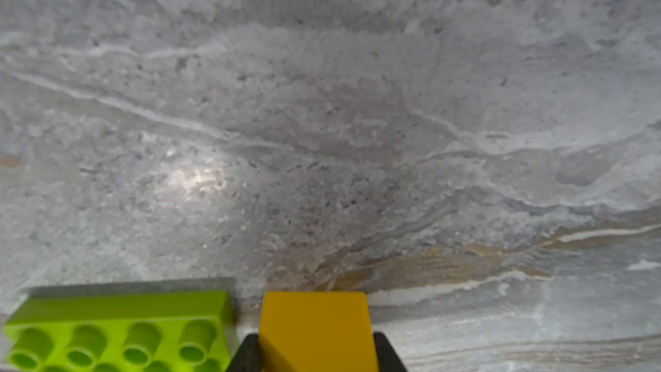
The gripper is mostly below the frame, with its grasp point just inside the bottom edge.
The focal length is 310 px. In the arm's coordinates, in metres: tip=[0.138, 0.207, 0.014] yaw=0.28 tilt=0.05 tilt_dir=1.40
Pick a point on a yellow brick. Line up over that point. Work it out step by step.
Yellow brick: at (315, 322)
Where the gripper would land: (320, 353)
Offset right in the picture ≈ -0.002 m
Offset up in the picture ≈ 0.013 m
Picture right, in the arm's axes = (cos(yaw), sin(yaw)) = (cos(0.28), sin(0.28)) = (0.961, 0.276)
Picture up, in the arm's axes = (-sin(yaw), cos(yaw)) = (-0.276, 0.961)
Move = offset right × picture right + offset up × picture up = -0.002 × (0.961, 0.276) + 0.013 × (-0.276, 0.961) = (-0.006, 0.012) m
Goal = tip + move = (0.138, 0.207) + (-0.006, 0.012) = (0.132, 0.219) m
Distance to move = √((-0.006)² + 0.012²) = 0.013 m
Lined up before the move (within 0.02 m)? 0.013 < 0.02, so yes
